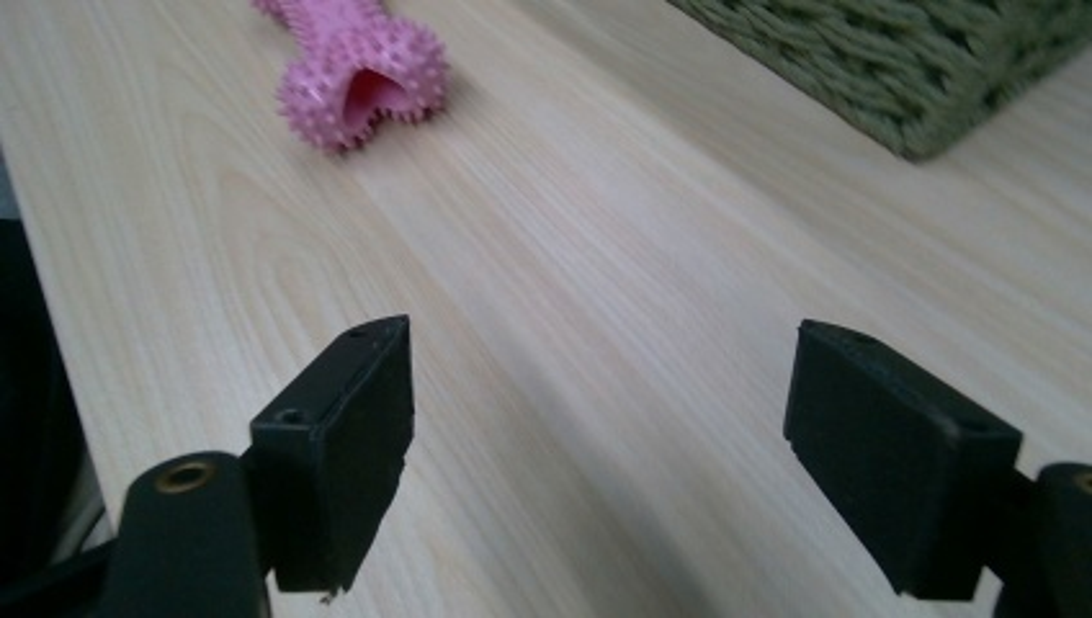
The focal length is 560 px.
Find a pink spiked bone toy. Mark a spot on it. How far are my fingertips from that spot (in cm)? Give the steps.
Where the fingertips would meet: pixel (589, 341), depth ≈ 11.2 cm
Pink spiked bone toy: pixel (369, 70), depth ≈ 18.9 cm
Forward = object depth - fingertip depth = 18.9 - 11.2 = 7.7 cm
Right of the fingertips ≈ -6.8 cm
Down from the fingertips ≈ -8.7 cm
Total distance = √(forward² + right² + down²) = √(7.7² + (-6.8)² + (-8.7)²) = 13.5 cm
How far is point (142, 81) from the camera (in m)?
0.235
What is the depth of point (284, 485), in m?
0.064
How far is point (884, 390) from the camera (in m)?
0.074
